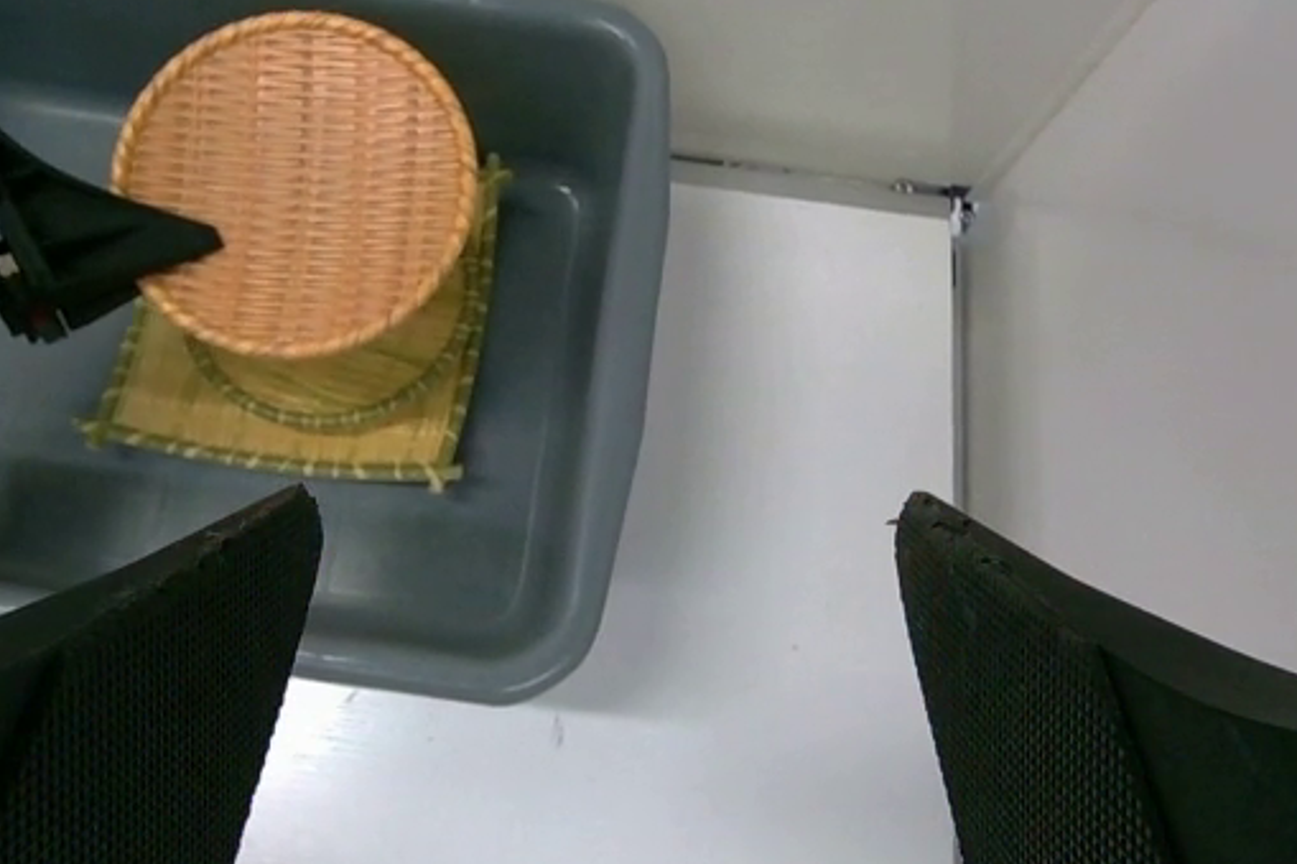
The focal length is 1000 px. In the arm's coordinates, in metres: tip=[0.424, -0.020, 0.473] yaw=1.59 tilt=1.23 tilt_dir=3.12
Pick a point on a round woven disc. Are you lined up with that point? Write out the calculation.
Round woven disc: at (301, 133)
Spot straight below the gripper: (562, 667)
Offset right in the picture ~ -0.141 m
Offset up in the picture ~ 0.259 m
Picture right, in the arm's axes = (cos(yaw), sin(yaw)) = (cos(1.59), sin(1.59)) = (-0.019, 1.000)
Picture up, in the arm's axes = (-sin(yaw), cos(yaw)) = (-1.000, -0.019)
Move = offset right * picture right + offset up * picture up = -0.141 * (-0.019, 1.000) + 0.259 * (-1.000, -0.019) = (-0.256, -0.146) m
Target = tip + move = (0.424, -0.020) + (-0.256, -0.146) = (0.168, -0.166) m
Length of the move = sqrt((-0.256)**2 + (-0.146)**2) = 0.295 m
Lined up (within 0.02 m)? 0.295 >= 0.02, so no
